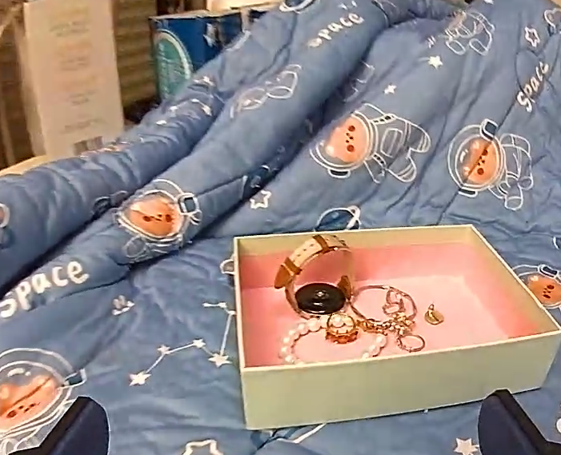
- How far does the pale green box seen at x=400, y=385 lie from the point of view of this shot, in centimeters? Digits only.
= 26
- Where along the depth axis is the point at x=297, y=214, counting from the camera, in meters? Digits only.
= 0.46
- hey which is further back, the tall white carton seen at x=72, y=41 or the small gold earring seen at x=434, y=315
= tall white carton
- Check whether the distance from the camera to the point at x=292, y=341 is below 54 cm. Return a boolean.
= true
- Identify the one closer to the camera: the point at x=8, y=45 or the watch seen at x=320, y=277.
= watch seen at x=320, y=277
